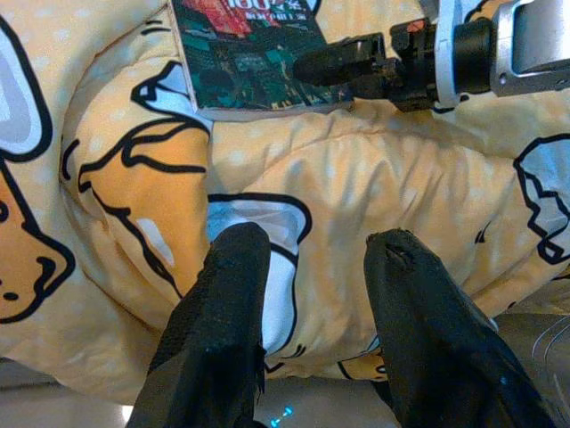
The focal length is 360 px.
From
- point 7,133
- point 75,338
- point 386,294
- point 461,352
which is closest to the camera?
point 461,352

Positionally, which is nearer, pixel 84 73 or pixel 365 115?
pixel 84 73

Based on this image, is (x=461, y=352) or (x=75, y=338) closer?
(x=461, y=352)

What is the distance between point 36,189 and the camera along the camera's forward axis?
0.775 ft

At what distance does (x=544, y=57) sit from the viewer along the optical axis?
8.36 inches

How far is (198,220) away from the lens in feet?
0.763

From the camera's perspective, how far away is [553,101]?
1.109 ft

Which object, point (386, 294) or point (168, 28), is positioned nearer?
point (386, 294)

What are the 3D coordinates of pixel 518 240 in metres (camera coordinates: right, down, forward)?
(0.207, 0.023, 0.324)

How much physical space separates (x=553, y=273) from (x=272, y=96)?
1.029ft

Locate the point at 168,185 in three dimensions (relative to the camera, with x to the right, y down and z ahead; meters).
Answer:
(-0.077, -0.019, 0.233)

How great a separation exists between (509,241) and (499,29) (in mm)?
183

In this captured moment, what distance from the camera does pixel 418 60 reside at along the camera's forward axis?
0.827 feet

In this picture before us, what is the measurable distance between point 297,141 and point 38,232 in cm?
19.0

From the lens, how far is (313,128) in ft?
0.941

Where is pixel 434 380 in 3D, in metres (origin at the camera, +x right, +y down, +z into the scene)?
(0.026, 0.029, 0.064)

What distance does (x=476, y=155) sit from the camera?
0.309m

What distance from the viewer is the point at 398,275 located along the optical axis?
79 mm

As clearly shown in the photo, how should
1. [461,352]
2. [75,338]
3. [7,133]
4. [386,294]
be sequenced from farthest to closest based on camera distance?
[75,338]
[7,133]
[386,294]
[461,352]

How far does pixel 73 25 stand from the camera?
0.855 ft

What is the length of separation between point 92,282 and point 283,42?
264mm

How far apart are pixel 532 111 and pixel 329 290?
247mm

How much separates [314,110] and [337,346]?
0.706ft
